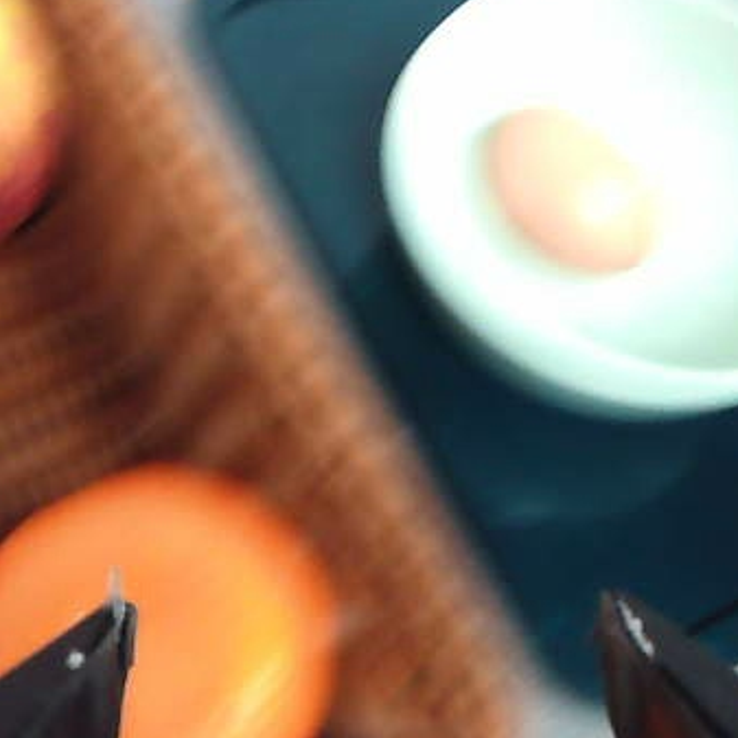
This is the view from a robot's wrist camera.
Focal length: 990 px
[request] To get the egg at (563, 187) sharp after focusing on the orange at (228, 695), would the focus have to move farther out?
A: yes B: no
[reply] A: yes
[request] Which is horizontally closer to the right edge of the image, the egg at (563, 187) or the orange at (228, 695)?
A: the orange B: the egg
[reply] B: the egg
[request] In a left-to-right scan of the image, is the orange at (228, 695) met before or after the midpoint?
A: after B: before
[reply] B: before
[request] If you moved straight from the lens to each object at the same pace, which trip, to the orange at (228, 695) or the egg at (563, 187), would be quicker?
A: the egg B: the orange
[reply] B: the orange
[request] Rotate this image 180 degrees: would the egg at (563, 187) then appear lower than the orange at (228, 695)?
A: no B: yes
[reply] B: yes
